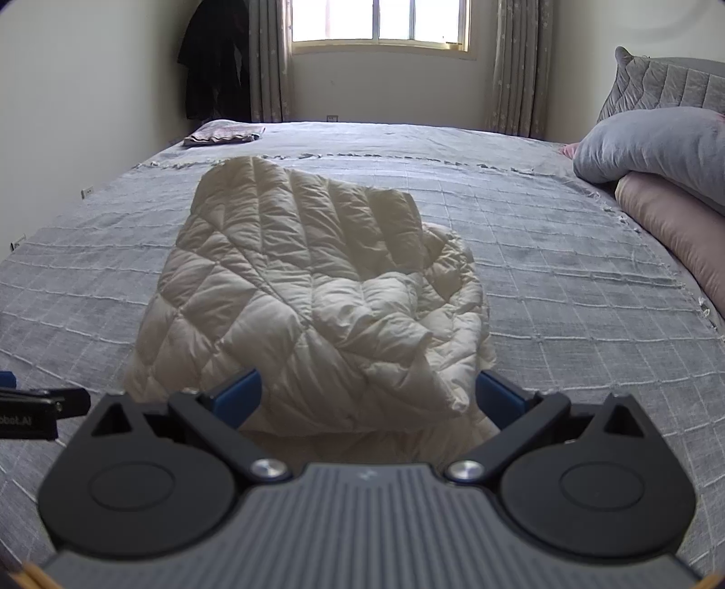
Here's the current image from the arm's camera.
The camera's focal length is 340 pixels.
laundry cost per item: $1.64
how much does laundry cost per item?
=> $1.64
What's the range from the camera to the spot at pixel column 127, row 267? Use meters.
=> 0.41
Compute the depth of the spot at pixel column 381, row 7 in camera coordinates. Use meters.
=> 1.88
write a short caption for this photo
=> a robot gripper faces a puffy cream quilted item on a bed.
quick q: the spot at pixel column 403, row 58 farther from cam than the small folded cloth seen at column 224, row 134?
=> yep
Tell me the distance between the spot at pixel column 241, row 244 and the small folded cloth seen at column 224, row 134. Use meters.
=> 1.17
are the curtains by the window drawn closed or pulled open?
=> pulled open
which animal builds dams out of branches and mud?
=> a beaver
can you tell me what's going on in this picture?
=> a gripper with black jaws and blue tips is in front of a cream quilted item lying on a large bed, with pillows to the right and a window at the back.
